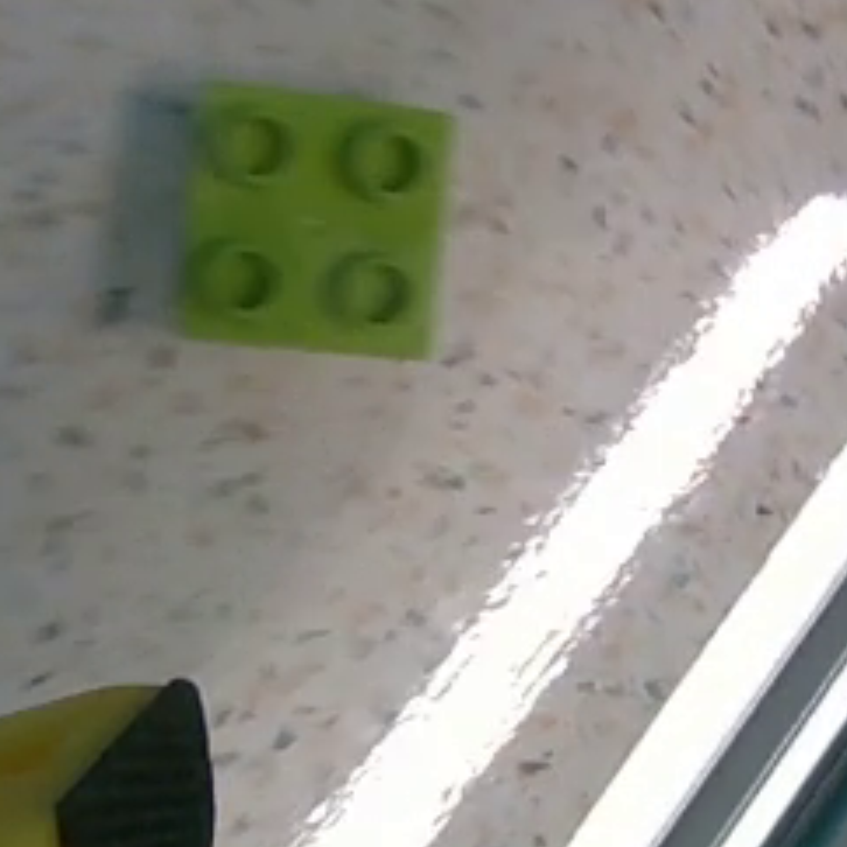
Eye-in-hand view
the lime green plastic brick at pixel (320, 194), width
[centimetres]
3.1
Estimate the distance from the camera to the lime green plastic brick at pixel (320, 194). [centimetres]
16.7
